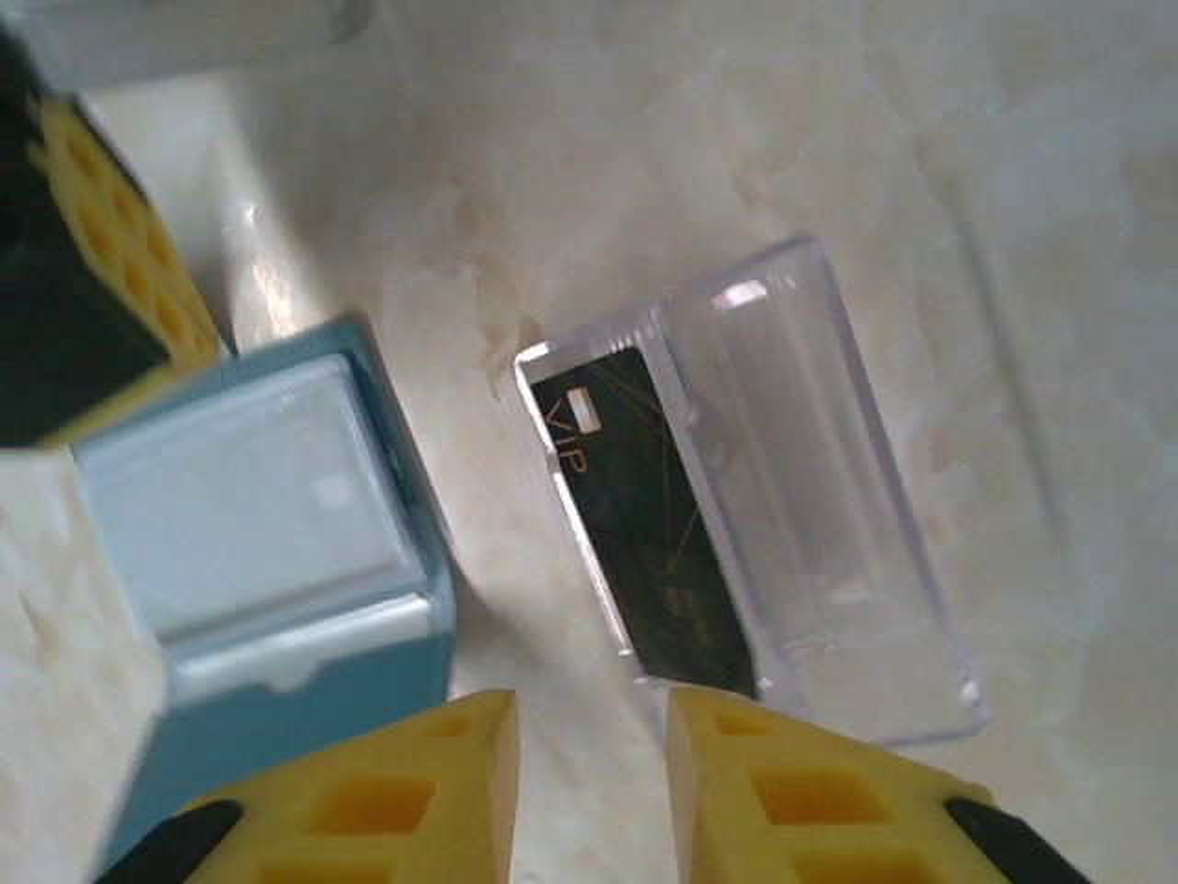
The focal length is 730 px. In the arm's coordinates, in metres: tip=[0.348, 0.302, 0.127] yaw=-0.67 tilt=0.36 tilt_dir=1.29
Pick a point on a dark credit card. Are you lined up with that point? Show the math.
Dark credit card: pixel (623, 470)
Where the gripper would land: (638, 554)
Gap right in the image ~ -0.004 m
Gap up in the image ~ 0.021 m
Image right, in the arm's axes = (cos(yaw), sin(yaw)) = (cos(-0.67), sin(-0.67)) = (0.784, -0.621)
Image up, in the arm's axes = (-sin(yaw), cos(yaw)) = (0.621, 0.784)
Move = gap right * image right + gap up * image up = -0.004 * (0.784, -0.621) + 0.021 * (0.621, 0.784) = (0.010, 0.019) m
New position = tip + move = (0.348, 0.302) + (0.010, 0.019) = (0.358, 0.321) m
Distance to move = sqrt(0.010**2 + 0.019**2) = 0.021 m
Lined up (within 0.02 m)? 0.021 >= 0.02, so no
